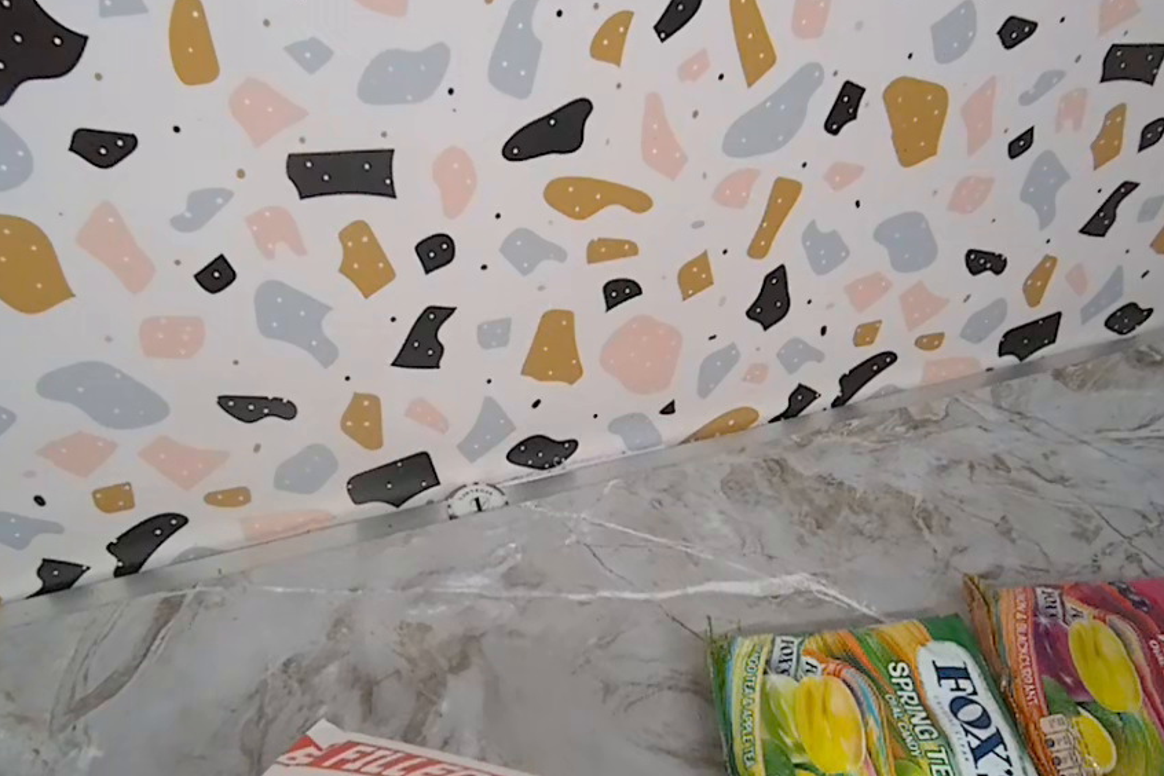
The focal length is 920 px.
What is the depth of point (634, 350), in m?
0.592
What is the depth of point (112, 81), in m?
0.394
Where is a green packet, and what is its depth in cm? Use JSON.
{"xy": [878, 751], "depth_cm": 43.1}
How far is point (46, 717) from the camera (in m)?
0.469
